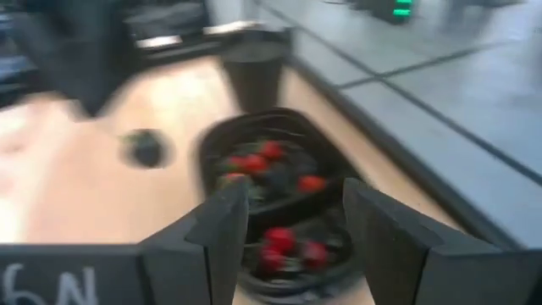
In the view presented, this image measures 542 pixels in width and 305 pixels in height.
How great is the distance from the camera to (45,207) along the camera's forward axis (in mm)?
338

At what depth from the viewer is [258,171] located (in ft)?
1.119

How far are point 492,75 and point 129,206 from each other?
2713 mm

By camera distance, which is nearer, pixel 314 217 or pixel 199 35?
pixel 199 35

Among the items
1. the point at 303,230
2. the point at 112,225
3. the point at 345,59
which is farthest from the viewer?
the point at 345,59

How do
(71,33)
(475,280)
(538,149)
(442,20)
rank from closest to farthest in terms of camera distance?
(475,280) < (71,33) < (538,149) < (442,20)

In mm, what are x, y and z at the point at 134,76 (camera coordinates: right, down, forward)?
(-104, -58, 209)

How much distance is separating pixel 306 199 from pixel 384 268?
202 mm

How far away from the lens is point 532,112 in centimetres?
175.8

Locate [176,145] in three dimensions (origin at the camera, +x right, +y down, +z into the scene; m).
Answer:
(-0.139, -0.011, 0.410)

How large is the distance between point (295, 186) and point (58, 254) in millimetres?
302

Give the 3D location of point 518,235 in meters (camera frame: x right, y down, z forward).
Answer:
(1.065, 0.356, 1.165)

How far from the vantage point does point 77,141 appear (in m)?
0.436

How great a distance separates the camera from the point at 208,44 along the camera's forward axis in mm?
659

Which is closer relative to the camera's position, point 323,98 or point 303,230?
point 303,230

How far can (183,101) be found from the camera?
504 mm

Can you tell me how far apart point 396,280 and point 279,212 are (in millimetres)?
204

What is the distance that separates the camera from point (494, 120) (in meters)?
1.734

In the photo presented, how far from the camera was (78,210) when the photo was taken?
33.1cm

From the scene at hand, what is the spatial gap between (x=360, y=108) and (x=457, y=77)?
2272 mm

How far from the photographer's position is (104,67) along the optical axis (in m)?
0.169

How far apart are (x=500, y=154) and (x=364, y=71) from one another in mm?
1202

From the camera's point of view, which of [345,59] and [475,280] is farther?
[345,59]
